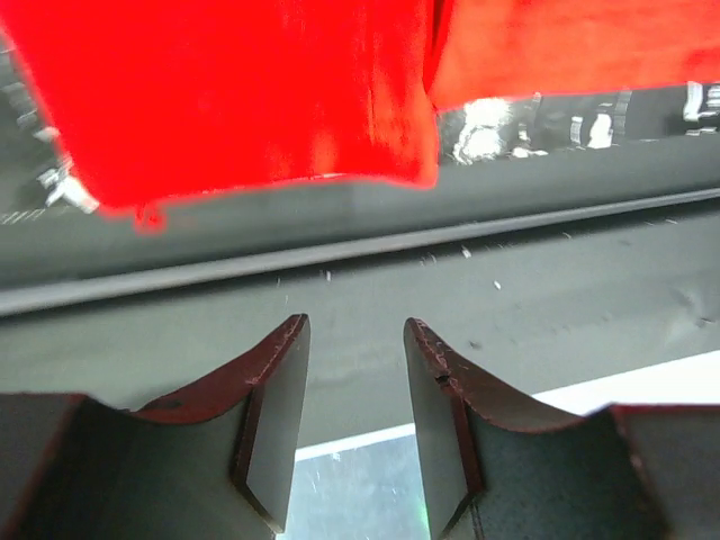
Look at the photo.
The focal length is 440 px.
What is the Euclidean distance between the surface at <618, 45> and the surface at <188, 210>? Answer in a sentence.
Answer:
The segment joining the surface at <618, 45> and the surface at <188, 210> has a length of 15.8 cm.
What is the Euclidean distance between the surface at <37, 119> and the surface at <46, 215>? Answer in a sentence.
Answer:
The segment joining the surface at <37, 119> and the surface at <46, 215> has a length of 3.2 cm.
What is the Euclidean distance between the surface at <468, 87> and the surface at <618, 374>? Answer in a sentence.
Answer:
The segment joining the surface at <468, 87> and the surface at <618, 374> has a length of 23.1 cm.
What depth would a depth sensor at the camera report for the surface at <188, 210>? Answer in a sentence.
Answer:
Measured from the camera, the surface at <188, 210> is 15.4 cm away.
